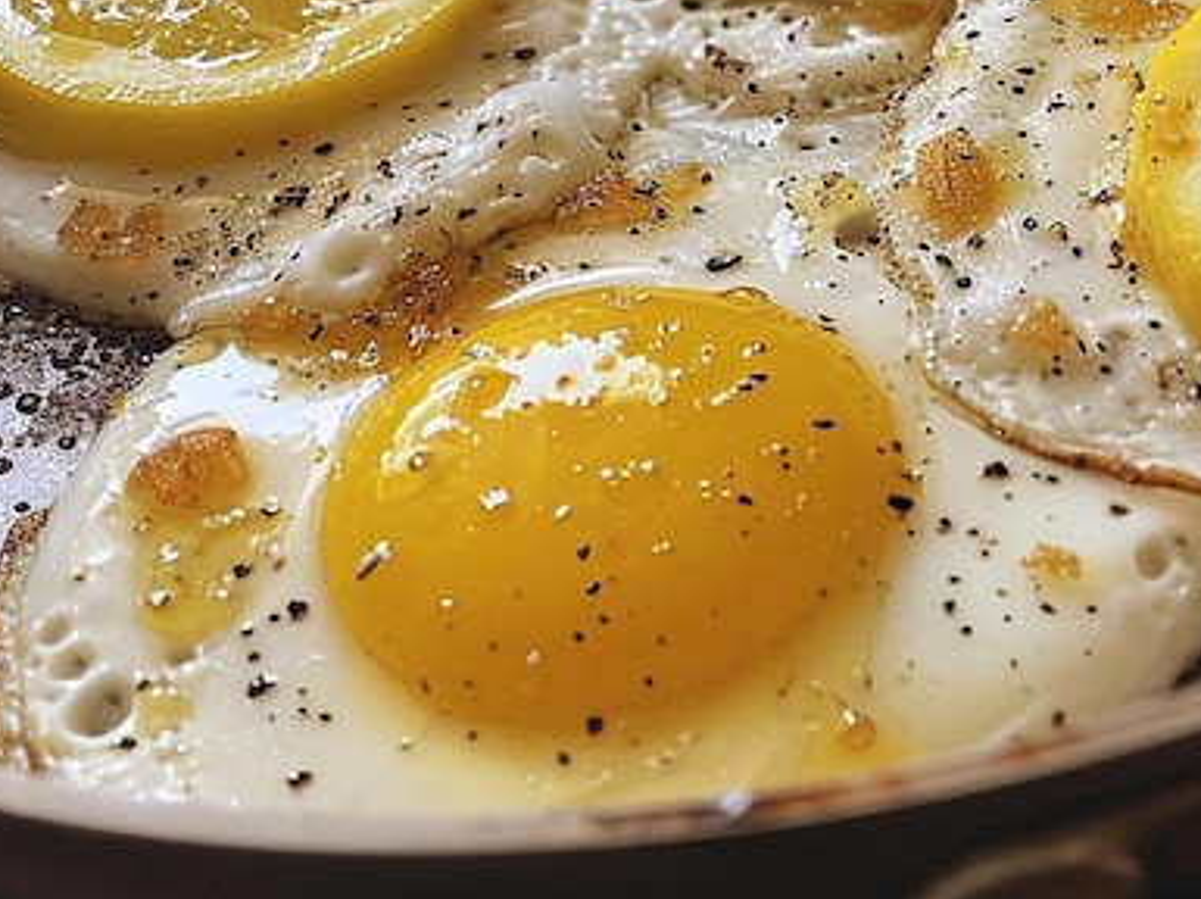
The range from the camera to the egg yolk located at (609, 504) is 0.268m.
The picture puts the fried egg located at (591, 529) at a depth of 0.267m.
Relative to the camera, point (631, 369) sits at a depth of 0.277m.
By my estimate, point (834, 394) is 0.279m from the camera.
